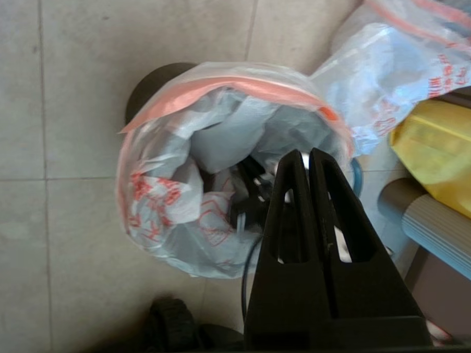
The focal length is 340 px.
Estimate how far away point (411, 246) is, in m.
1.25
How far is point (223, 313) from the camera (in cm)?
84.7
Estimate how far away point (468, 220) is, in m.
0.77
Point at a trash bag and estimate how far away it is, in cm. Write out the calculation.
Pixel: (237, 110)
Edges: (138, 245), (303, 75)
Size in the image = √((303 − 138)² + (245 − 75)²) = 237 px
Physical size ≈ 24.2 cm
Distance = focal length × physical size / size in the image = 340 × 24.2 / 237 = 34.7 cm
